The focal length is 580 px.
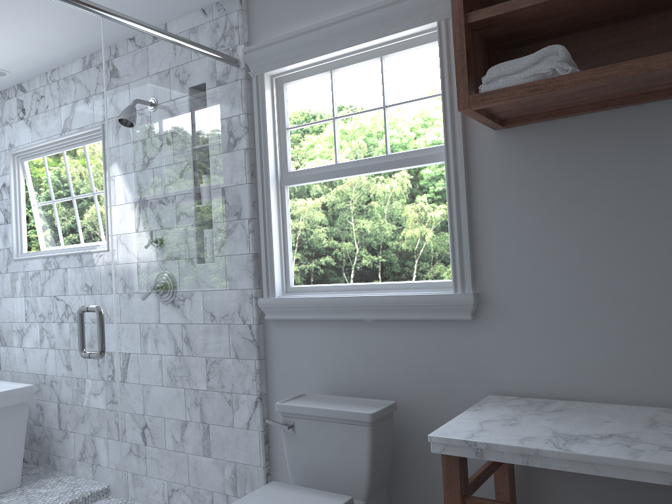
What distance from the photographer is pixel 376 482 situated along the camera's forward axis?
212cm

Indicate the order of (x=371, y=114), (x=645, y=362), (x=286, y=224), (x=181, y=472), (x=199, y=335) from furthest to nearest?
(x=371, y=114) → (x=199, y=335) → (x=181, y=472) → (x=286, y=224) → (x=645, y=362)

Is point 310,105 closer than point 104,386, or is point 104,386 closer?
point 104,386

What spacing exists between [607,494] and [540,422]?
0.44 metres

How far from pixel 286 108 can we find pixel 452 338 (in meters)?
1.30

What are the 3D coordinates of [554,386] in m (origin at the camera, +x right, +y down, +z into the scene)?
(0.74, 0.46, 1.98)

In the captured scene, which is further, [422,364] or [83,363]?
[83,363]

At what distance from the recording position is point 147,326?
500 cm

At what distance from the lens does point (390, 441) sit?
2.19m

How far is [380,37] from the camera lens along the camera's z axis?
7.56 feet

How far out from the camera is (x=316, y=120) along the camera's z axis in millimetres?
15766

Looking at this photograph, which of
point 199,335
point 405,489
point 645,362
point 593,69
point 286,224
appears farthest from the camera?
point 199,335

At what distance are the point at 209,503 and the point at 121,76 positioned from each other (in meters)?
4.33

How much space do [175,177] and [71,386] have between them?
2.17 meters

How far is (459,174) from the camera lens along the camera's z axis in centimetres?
213

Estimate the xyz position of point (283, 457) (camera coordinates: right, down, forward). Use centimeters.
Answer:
(-24, 93, 263)

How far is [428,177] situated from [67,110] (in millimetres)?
10202

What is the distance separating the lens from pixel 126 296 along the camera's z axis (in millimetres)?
5099

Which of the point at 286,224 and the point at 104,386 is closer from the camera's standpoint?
the point at 286,224

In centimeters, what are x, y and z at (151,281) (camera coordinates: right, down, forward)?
(-165, 27, 520)

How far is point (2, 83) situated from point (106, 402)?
11.9 feet

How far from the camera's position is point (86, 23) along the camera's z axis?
5975mm

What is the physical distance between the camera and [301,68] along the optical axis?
2.59 metres
